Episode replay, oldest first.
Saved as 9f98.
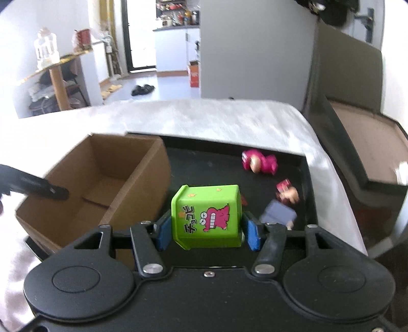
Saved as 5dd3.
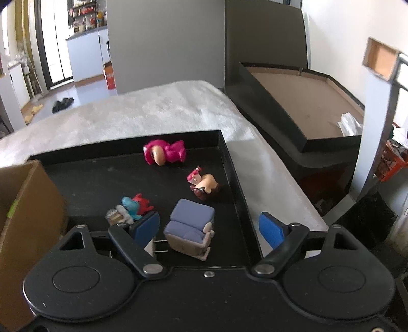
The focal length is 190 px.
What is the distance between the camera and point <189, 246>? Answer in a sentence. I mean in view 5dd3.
The distance from the camera to point <189, 246> is 15.8 centimeters.
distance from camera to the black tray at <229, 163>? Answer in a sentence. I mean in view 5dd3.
The picture puts the black tray at <229, 163> at a depth of 24.7 centimeters.
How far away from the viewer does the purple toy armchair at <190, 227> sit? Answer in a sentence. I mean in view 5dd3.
Seen from the camera, the purple toy armchair at <190, 227> lies at a depth of 16.3 centimeters.
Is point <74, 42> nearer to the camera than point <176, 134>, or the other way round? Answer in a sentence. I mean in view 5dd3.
Of point <176, 134> and point <74, 42>, the one in front from the camera's view is point <176, 134>.
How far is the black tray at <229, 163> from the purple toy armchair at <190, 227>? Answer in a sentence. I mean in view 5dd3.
The 3D distance between the black tray at <229, 163> and the purple toy armchair at <190, 227> comes to 11.2 centimeters.
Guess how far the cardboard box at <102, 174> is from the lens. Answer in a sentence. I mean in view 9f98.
The distance from the camera to the cardboard box at <102, 174> comes out to 30.7 centimeters.
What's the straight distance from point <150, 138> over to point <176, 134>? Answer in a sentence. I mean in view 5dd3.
The segment joining point <150, 138> and point <176, 134> has a length of 4.2 centimeters.
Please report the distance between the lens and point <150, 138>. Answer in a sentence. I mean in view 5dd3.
The distance from the camera to point <150, 138> comes out to 28.6 centimeters.
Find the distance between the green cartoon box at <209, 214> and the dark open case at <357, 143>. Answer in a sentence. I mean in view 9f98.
The real-world distance between the green cartoon box at <209, 214> and the dark open case at <357, 143> is approximately 48.5 centimeters.
